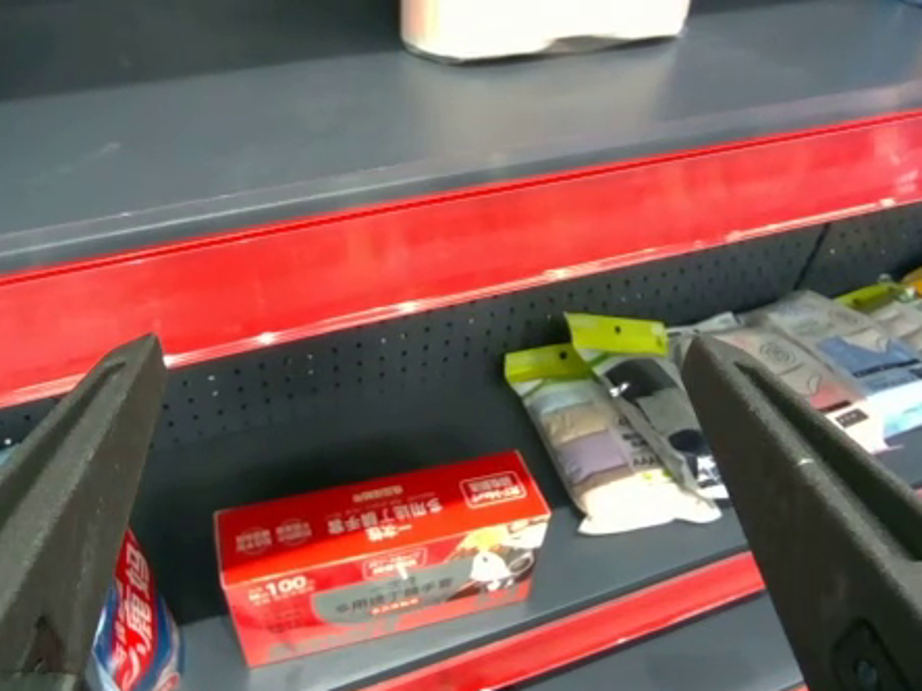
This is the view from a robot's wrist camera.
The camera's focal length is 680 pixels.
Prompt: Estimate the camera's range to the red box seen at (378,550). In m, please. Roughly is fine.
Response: 0.47 m

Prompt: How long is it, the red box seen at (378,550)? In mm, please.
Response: 239 mm

